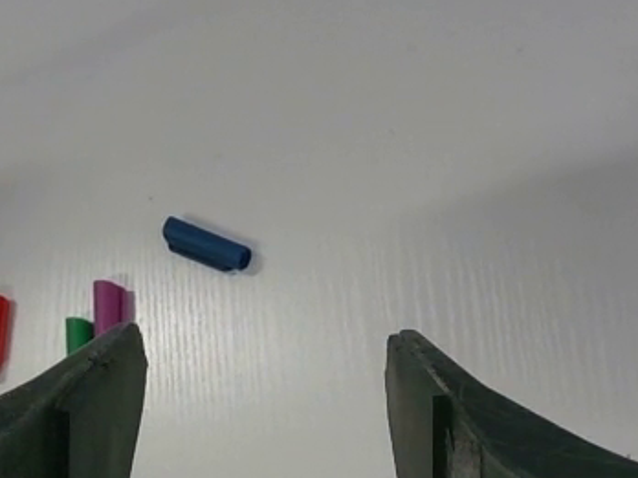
**Question:** If this photo were cut into a left photo and a right photo, which one, right or left, would the purple cap at pixel (109,297) mostly fit into?
**Answer:** left

**Question:** Would a gripper entering from the right border of the photo reach the purple cap at pixel (109,297) sooner than one entering from the left border?
**Answer:** no

